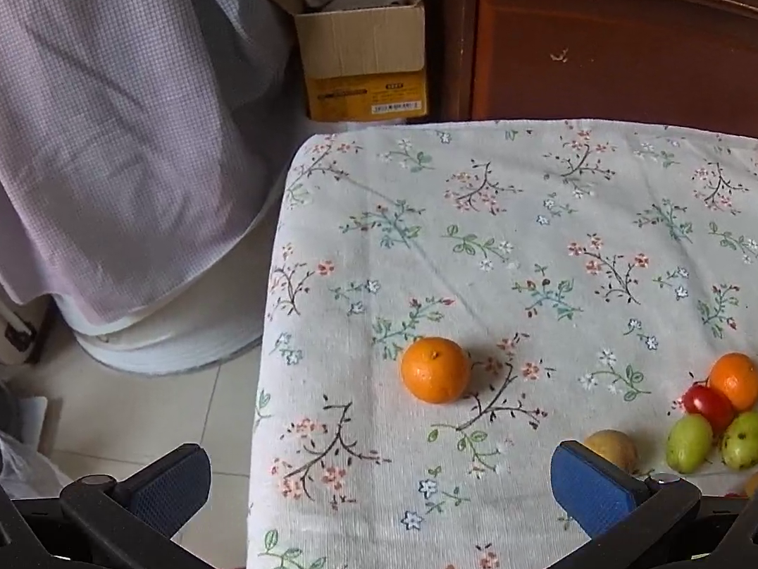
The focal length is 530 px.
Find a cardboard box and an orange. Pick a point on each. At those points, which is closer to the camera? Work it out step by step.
Cardboard box: at (363, 58), depth: about 47.6 cm
Orange: at (434, 366), depth: about 24.6 cm
Compare the depths: 24.6 < 47.6
Closer to the camera: orange
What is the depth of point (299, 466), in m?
0.238
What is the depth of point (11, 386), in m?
0.651
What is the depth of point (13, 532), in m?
0.065
